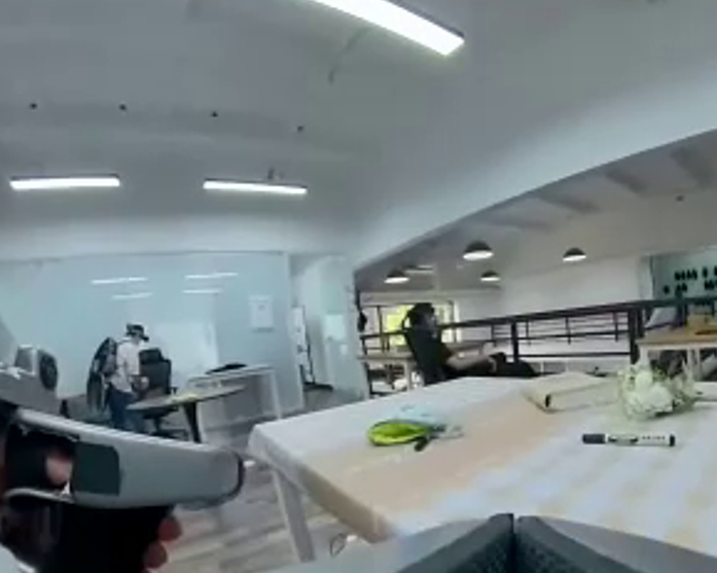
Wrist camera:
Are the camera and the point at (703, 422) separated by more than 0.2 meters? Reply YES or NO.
YES

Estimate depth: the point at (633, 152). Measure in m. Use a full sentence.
Seen from the camera, the point at (633, 152) lies at a depth of 2.35 meters.

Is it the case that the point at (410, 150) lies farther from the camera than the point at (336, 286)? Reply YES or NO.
NO

